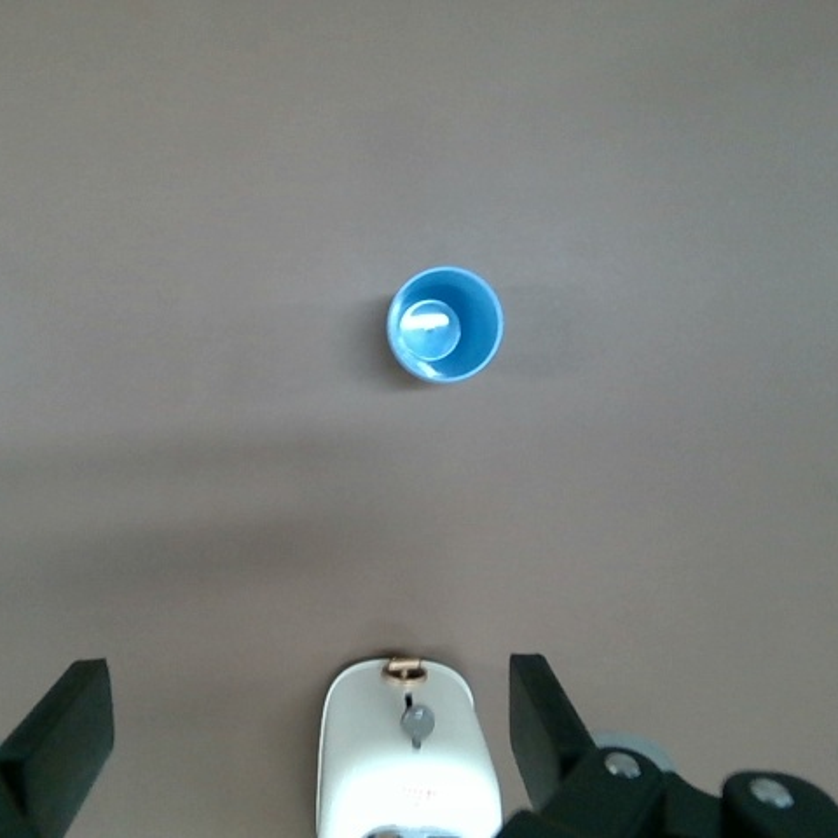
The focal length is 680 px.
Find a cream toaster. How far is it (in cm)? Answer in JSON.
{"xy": [412, 756], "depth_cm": 47.6}
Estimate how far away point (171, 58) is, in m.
0.565
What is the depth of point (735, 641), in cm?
61.6
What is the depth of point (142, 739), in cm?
63.0
